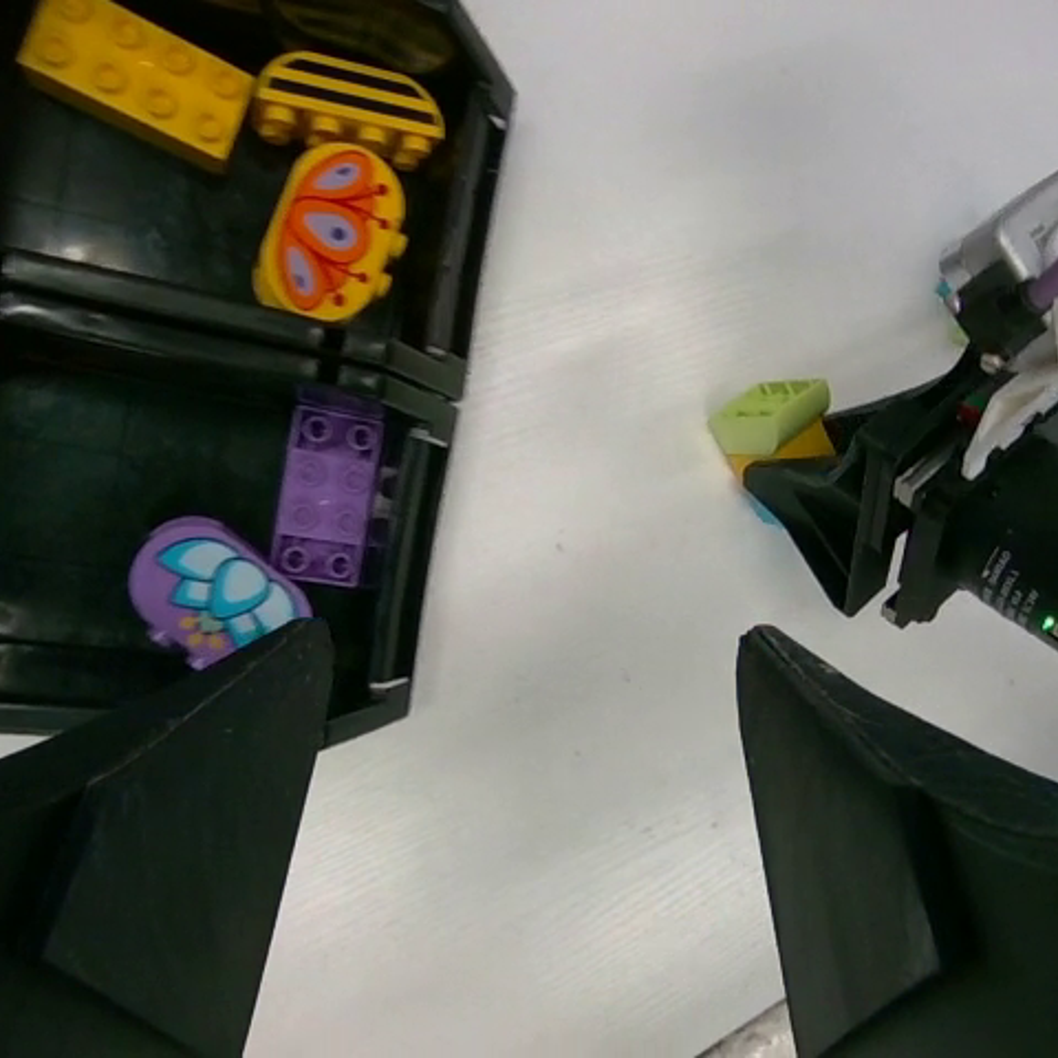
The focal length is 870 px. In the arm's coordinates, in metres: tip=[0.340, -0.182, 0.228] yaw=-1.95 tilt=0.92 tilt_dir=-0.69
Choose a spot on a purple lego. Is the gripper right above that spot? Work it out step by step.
Purple lego: pixel (208, 596)
Going straight down, the gripper lands at: (360, 577)
Gap right in the image ≈ -0.053 m
Gap up in the image ≈ -0.005 m
Image right, in the arm's axes = (cos(yaw), sin(yaw)) = (cos(-1.95), sin(-1.95)) = (-0.370, -0.929)
Image up, in the arm's axes = (-sin(yaw), cos(yaw)) = (0.929, -0.370)
Move = gap right × image right + gap up × image up = -0.053 × (-0.370, -0.929) + (-0.005) × (0.929, -0.370) = (0.015, 0.051) m
Target = tip + move = (0.340, -0.182) + (0.015, 0.051) = (0.355, -0.131) m
Length of the move = √(0.015² + 0.051²) = 0.053 m
Lined up (within 0.02 m)? 0.053 ≥ 0.02, so no
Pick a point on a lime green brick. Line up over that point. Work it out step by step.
Lime green brick: pixel (772, 413)
Going straight down, the gripper lands at: (360, 577)
Gap right in the image ≈ 0.162 m
Gap up in the image ≈ 0.066 m
Image right, in the arm's axes = (cos(yaw), sin(yaw)) = (cos(-1.95), sin(-1.95)) = (-0.370, -0.929)
Image up, in the arm's axes = (-sin(yaw), cos(yaw)) = (0.929, -0.370)
Move = gap right × image right + gap up × image up = 0.162 × (-0.370, -0.929) + 0.066 × (0.929, -0.370) = (0.001, -0.175) m
Target = tip + move = (0.340, -0.182) + (0.001, -0.175) = (0.341, -0.357) m
Length of the move = √(0.001² + (-0.175)²) = 0.175 m
Lined up before moving (within 0.02 m)? 0.175 ≥ 0.02, so no
